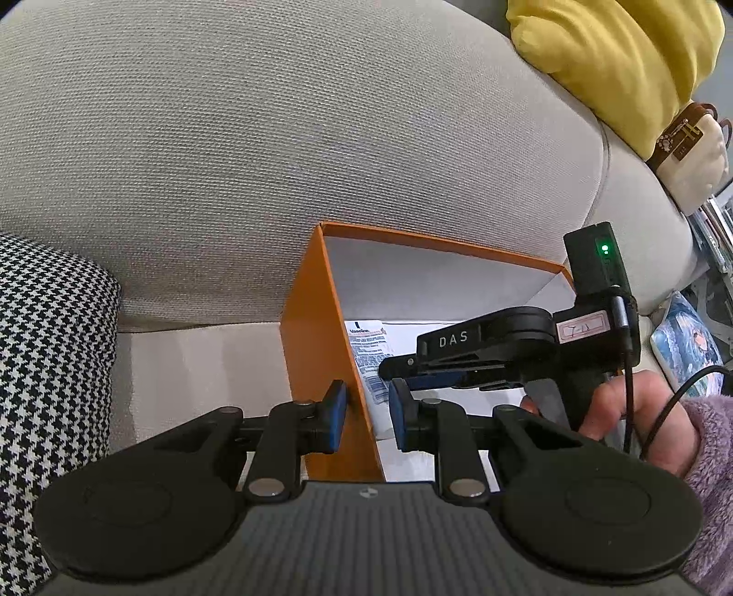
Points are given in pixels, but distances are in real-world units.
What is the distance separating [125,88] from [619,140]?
0.55 meters

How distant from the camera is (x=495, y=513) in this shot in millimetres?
53

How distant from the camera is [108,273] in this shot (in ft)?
0.63

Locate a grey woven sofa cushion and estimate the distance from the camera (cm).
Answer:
(275, 161), 19.9 cm

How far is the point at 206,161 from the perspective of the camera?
18.2cm

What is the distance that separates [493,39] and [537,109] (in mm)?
76

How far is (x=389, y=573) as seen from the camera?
39mm

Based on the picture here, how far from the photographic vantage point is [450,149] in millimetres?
238

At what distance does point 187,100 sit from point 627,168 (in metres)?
0.53

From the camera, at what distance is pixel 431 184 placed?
25.0cm

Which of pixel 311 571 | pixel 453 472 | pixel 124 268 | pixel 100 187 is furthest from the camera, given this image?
pixel 124 268

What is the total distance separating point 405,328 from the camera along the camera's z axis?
0.34m

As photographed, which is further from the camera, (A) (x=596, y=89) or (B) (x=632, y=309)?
(A) (x=596, y=89)

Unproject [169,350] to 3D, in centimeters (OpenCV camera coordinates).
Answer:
(-15.8, 3.7, 23.6)

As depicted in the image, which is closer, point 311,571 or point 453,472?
point 311,571

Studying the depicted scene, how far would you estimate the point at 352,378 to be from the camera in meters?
0.16

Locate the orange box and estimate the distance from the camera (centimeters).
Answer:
(316,349), 20.5 centimeters

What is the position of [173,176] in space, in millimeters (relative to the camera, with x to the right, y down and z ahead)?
(-122, -79, 179)

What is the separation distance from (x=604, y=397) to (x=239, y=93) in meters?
0.27
